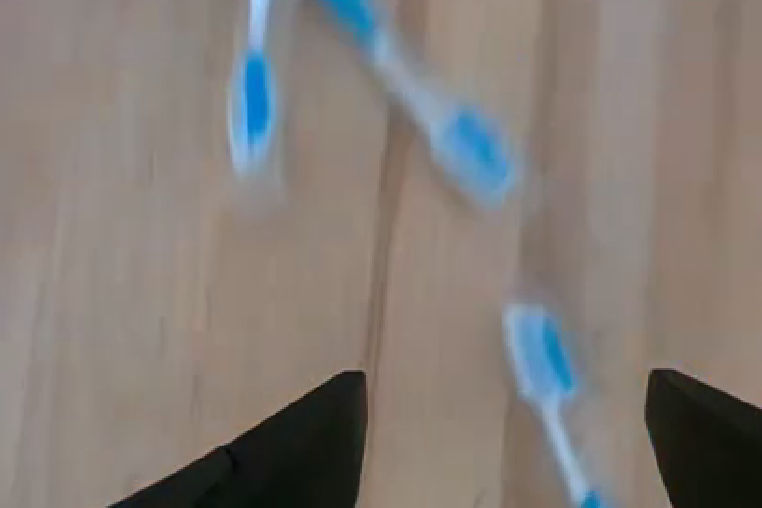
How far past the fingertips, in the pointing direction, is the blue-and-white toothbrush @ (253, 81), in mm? 88 mm forward.
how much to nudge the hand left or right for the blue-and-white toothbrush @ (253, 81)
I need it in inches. Close to 2.6 in left.
